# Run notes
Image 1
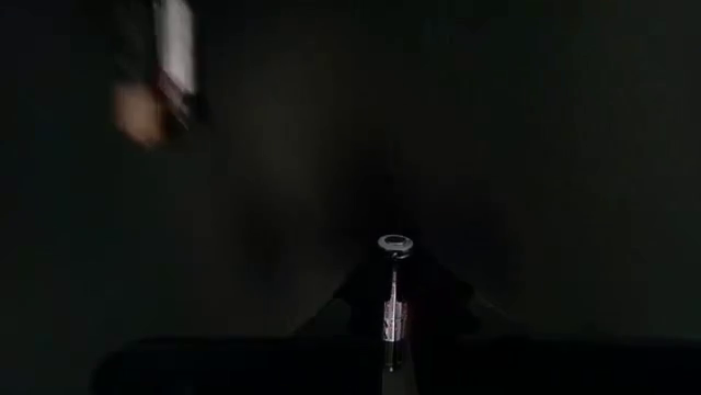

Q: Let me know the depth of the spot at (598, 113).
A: 5.2 inches.
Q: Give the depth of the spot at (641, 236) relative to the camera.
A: 5.4 inches.
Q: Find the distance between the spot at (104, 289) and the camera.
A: 5.6 inches.
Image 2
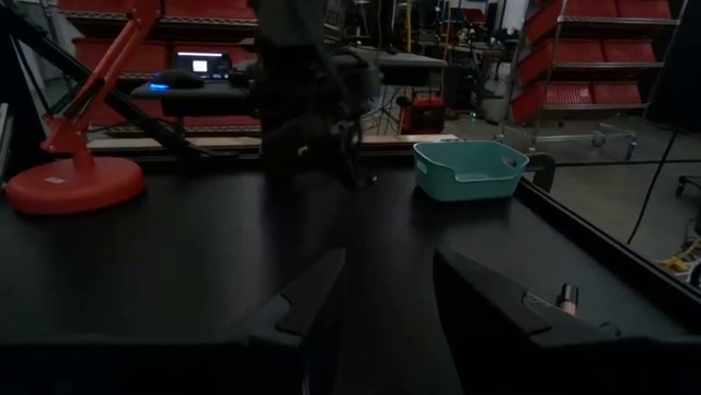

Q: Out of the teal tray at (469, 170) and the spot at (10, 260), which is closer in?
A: The spot at (10, 260).
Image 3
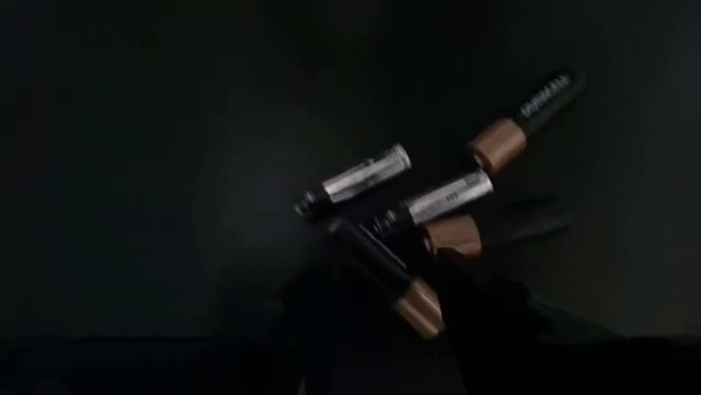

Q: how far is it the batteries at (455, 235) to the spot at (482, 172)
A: 1.1 inches.
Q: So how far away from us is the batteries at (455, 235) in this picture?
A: 4.8 inches.
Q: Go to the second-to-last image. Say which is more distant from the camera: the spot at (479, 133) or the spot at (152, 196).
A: The spot at (479, 133).
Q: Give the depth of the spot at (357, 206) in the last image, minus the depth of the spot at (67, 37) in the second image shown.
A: -77.6 inches.
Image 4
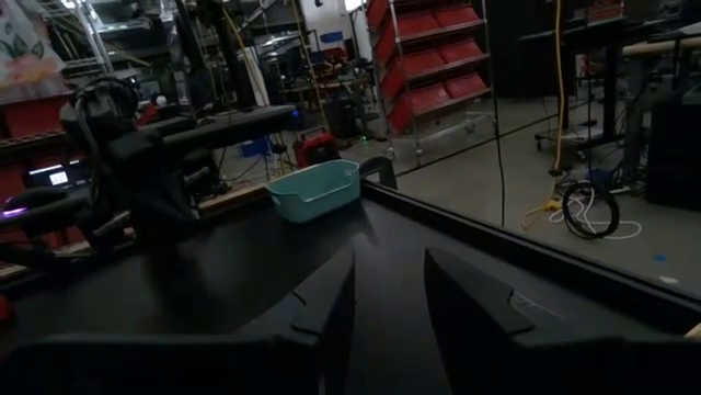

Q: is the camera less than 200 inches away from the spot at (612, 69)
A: Yep.
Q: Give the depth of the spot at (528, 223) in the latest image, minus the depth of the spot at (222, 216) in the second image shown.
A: 62.5 inches.
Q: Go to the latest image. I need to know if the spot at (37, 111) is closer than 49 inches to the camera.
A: Nope.
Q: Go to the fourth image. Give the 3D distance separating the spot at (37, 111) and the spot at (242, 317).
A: 94.2 inches.
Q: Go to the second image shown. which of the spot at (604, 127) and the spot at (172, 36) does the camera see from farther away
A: The spot at (604, 127).
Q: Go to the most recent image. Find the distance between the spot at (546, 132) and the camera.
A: 130.5 inches.
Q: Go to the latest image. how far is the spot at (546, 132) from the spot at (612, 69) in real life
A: 34.4 inches.
